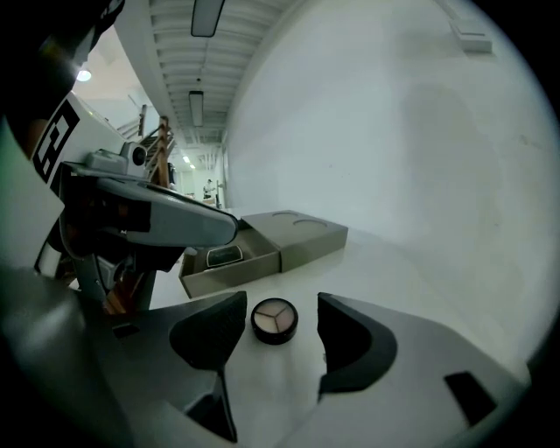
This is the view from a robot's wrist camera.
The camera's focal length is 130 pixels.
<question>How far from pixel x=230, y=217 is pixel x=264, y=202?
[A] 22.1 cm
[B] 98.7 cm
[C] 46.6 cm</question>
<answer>[B]</answer>
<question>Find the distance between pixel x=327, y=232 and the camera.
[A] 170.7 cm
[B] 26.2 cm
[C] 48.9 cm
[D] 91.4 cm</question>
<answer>[B]</answer>
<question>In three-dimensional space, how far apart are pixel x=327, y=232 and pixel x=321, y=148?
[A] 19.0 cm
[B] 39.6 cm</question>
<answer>[B]</answer>
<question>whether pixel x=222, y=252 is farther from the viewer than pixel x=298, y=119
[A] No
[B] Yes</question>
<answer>[A]</answer>
